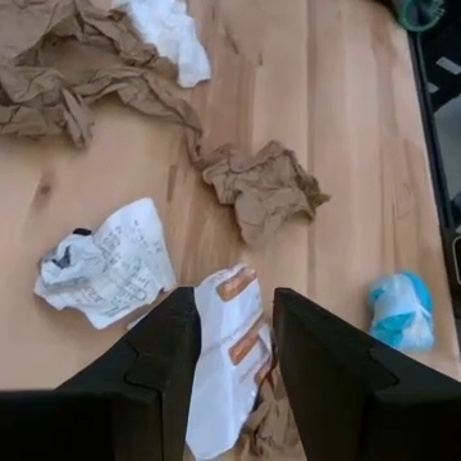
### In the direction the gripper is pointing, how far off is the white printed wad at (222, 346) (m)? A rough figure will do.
about 0.08 m

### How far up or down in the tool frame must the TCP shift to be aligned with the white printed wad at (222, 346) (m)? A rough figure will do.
down by 0.07 m

